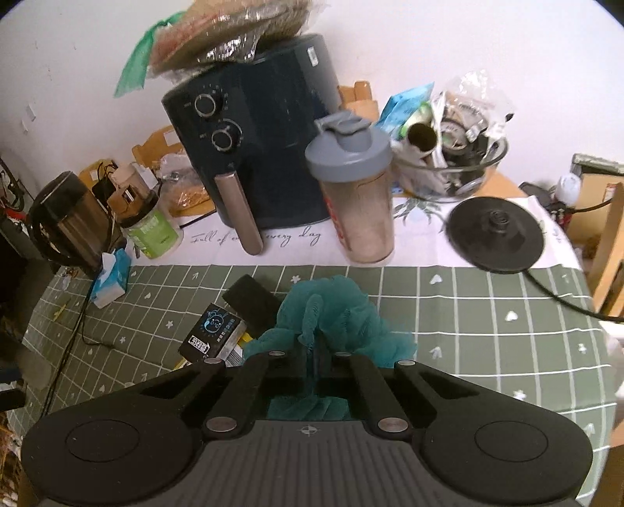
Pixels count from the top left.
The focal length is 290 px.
From where the camera sits, does the surface at (380, 57) lie nearer than the surface at (500, 321)? Return a boolean. Answer: false
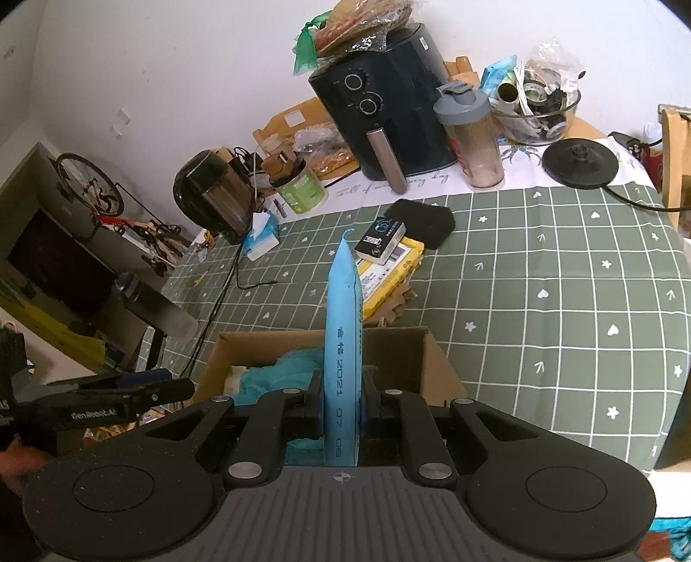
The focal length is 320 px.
From where the camera sits, does the surface at (270, 280) lie nearer than the surface at (164, 265)? Return a boolean. Answer: true
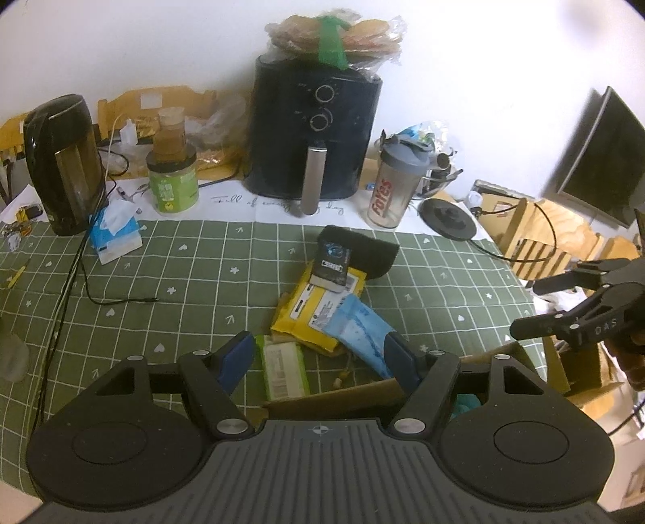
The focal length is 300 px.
From where the camera sits, does the surface at (542, 105) lie nearer than the surface at (498, 407)? Return a boolean. Answer: false
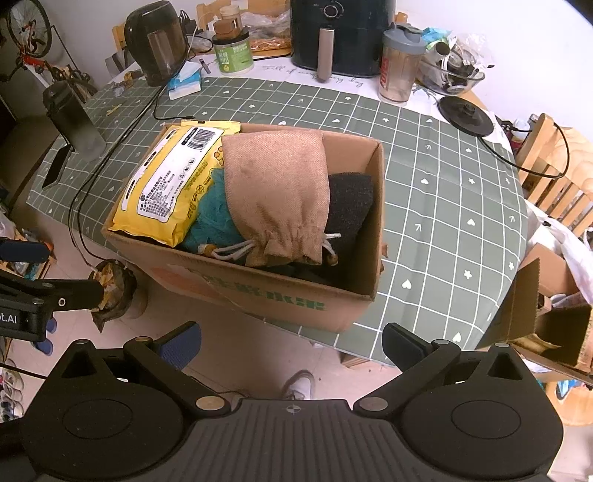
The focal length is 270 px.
From where the camera sits, does the surface at (420, 325) lie nearer than the surface at (132, 76)? Return a boolean. Answer: true
